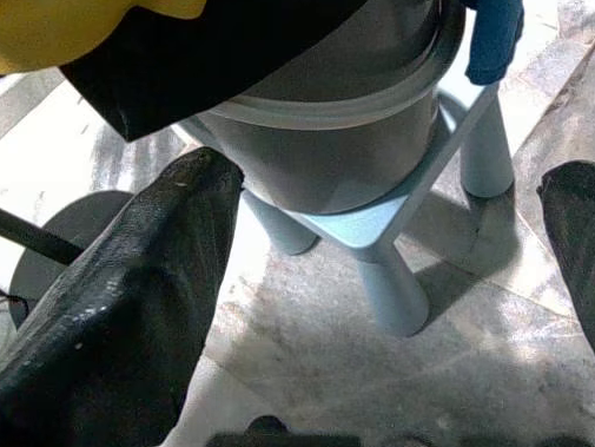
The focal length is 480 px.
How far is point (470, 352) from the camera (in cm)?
66.8
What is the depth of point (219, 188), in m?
0.087
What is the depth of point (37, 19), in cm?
18.4
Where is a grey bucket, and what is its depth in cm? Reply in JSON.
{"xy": [342, 110], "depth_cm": 29.3}
